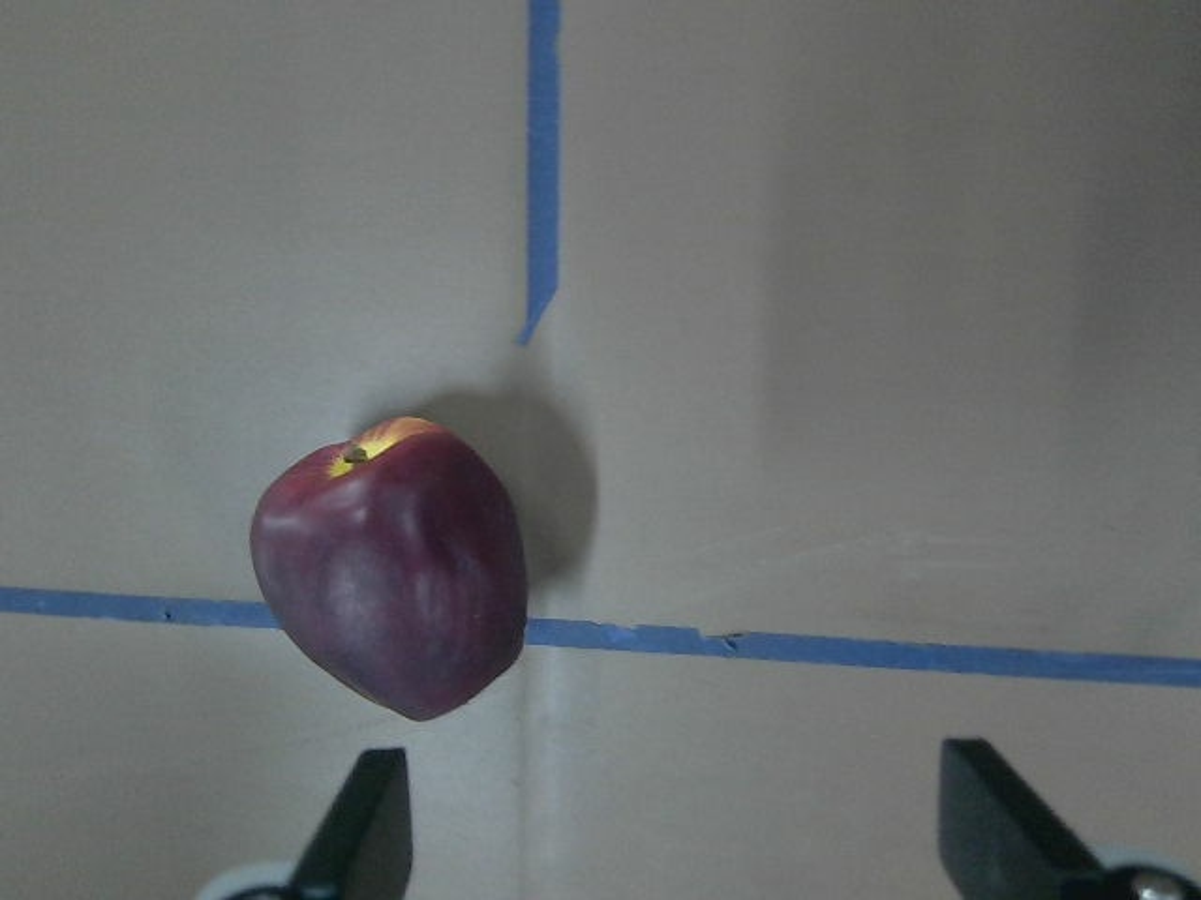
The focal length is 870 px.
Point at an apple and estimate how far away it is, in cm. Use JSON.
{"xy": [385, 542], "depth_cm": 22.6}
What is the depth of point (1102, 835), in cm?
29.0
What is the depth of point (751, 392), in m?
0.27
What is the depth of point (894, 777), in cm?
29.2
